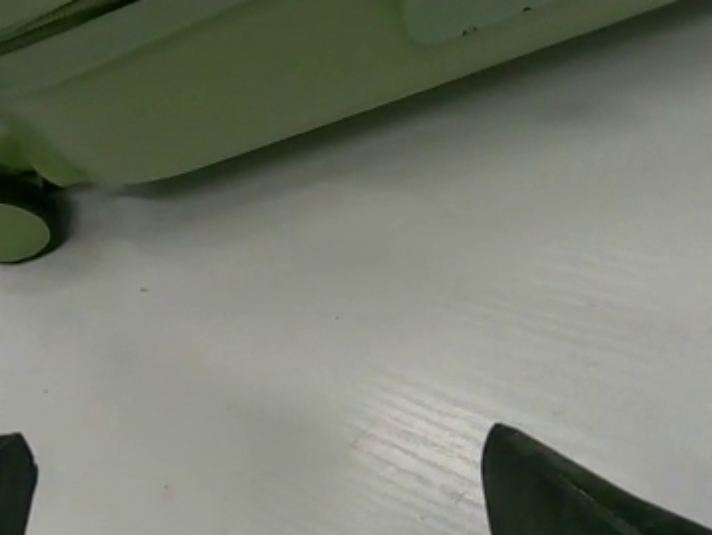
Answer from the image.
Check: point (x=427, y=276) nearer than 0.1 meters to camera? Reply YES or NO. NO
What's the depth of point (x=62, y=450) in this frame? 0.298 meters
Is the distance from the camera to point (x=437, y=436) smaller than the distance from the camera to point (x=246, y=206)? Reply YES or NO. YES
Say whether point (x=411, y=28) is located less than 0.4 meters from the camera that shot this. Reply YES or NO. YES
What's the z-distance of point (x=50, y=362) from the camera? 0.321 meters
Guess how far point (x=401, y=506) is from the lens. 0.240 meters
